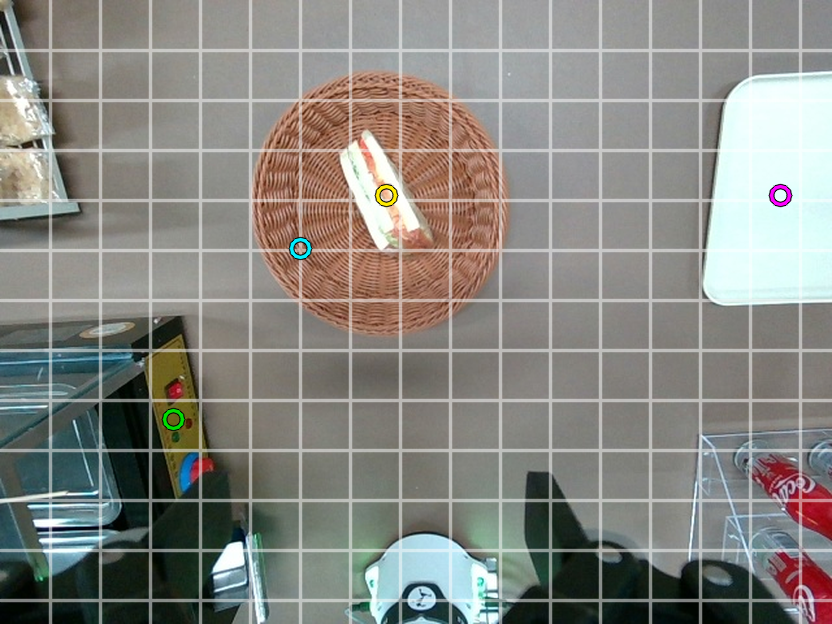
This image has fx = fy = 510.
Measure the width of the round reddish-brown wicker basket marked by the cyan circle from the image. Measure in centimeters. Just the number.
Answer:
29.0
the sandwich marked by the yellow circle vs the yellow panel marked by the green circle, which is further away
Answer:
yellow panel
